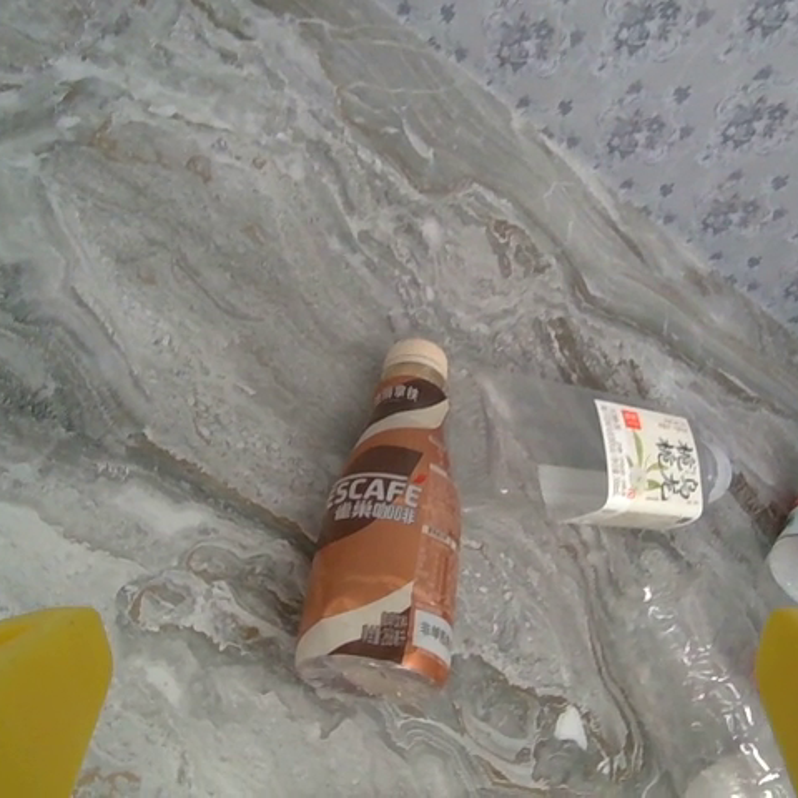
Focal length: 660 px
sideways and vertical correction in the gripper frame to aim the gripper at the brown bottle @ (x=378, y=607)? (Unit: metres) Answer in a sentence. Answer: In the end effector's frame, pointing the fingers straight at the brown bottle @ (x=378, y=607) calls for a shift of 0.018 m to the left and 0.096 m down.
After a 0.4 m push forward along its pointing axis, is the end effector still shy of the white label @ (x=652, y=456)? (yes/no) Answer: no
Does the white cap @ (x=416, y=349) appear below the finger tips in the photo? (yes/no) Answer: No.
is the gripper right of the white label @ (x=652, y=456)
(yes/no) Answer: no
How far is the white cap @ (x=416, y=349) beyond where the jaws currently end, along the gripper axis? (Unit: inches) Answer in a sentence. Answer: Along the tool axis, the white cap @ (x=416, y=349) sits beyond the tool tip by 9.2 in.
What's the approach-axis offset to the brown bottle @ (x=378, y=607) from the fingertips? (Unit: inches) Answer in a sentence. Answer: To be level with the brown bottle @ (x=378, y=607), the gripper must still advance 4.3 in.
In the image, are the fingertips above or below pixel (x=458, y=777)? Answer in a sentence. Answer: In the image, the fingertips are above pixel (x=458, y=777).
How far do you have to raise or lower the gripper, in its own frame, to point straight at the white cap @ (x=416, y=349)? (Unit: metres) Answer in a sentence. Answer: The up/down offset of the white cap @ (x=416, y=349) from the tool axis, in gripper coordinates, is 0.046 m down.
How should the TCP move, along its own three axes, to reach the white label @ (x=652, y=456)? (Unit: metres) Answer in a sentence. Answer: The fingertips will meet the white label @ (x=652, y=456) after a gripper-frame move of 0.123 m to the right, 0.111 m down and 0.242 m forward.
